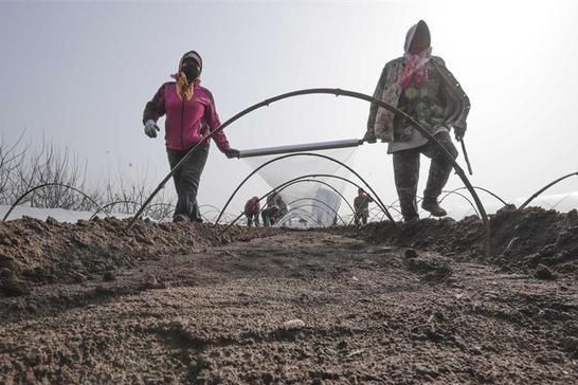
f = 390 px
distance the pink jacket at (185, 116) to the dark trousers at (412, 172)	2.03m
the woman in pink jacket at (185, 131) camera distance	3.43m
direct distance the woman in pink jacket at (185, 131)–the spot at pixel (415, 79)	1.98m
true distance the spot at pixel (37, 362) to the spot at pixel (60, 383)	0.10m
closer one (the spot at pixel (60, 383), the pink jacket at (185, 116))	the spot at pixel (60, 383)
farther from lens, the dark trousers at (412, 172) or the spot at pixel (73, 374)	the dark trousers at (412, 172)
